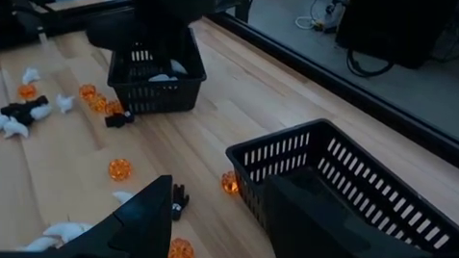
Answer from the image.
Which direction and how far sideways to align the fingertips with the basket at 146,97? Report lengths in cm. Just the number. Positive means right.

-6.3

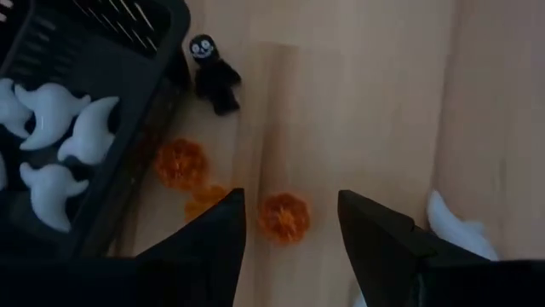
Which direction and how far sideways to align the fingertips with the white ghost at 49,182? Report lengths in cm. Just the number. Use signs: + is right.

-10.7

